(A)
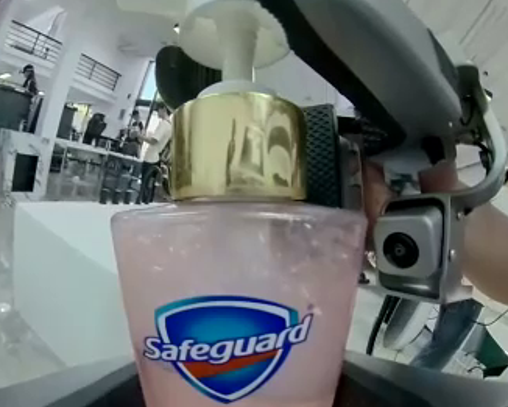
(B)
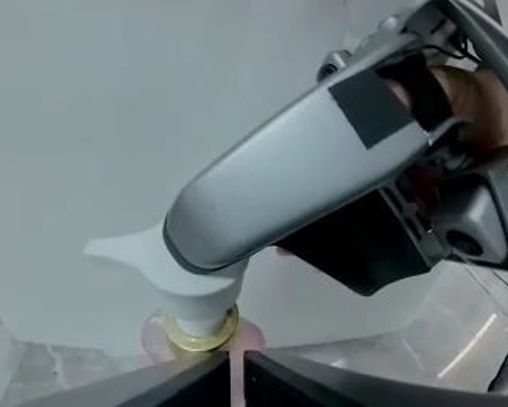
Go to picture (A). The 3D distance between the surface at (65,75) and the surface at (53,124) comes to 0.62 metres.
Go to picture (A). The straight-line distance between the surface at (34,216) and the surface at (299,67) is 3.60 metres.
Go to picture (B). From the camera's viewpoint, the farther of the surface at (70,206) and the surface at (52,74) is the surface at (70,206).
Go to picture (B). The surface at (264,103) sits 0.18 metres from the camera.
